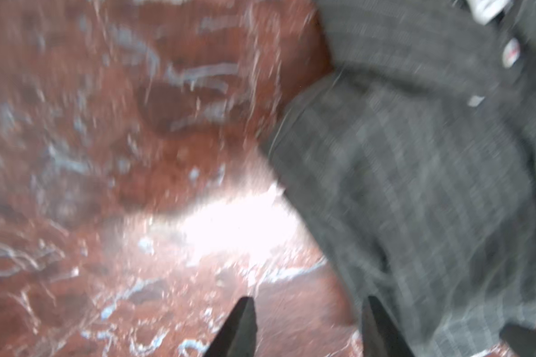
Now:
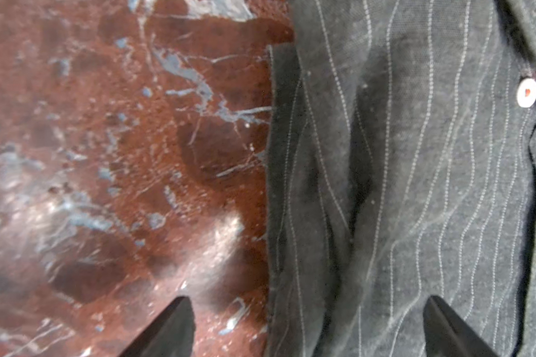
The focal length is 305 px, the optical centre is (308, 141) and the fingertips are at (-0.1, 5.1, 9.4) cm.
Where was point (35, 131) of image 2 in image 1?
[23, 94]
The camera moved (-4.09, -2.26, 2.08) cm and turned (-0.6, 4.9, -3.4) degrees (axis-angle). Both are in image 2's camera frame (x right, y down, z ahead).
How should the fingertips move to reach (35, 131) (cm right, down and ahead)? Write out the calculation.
Match in image 1: (23, 94)
Lens distortion: small
Without the rotation = (23, 94) rotated by (0.6, -4.9, 3.4) degrees = (-27, 67)
Parallax in y = 67 − 131 = -64 px
Pixels from centre = 67 − 141 = -74 px
Depth = (focal length × move down − pixels from centre × move ahead) / parallax = (305 × (-2.26) − (-74) × 2.08) / (-64) = (-689.3 − (-153.92)) / (-64) = -535.38 / (-64) = 8.4 cm
Right of the camera = (x − centre x) × depth / focal length = (35 − 308) × 8.4 / 305 = -7.5 cm
Down from the camera = (y − centre y) × depth / focal length = (131 − 141) × 8.4 / 305 = -0.3 cm
From the fingertips = (right, down, depth) − fingertips = (-7.5, -0.3, 8.4) − (-0.1, 5.1, 9.4) = (-7.4, -5.4, -1.0) cm
Between the fingers? no
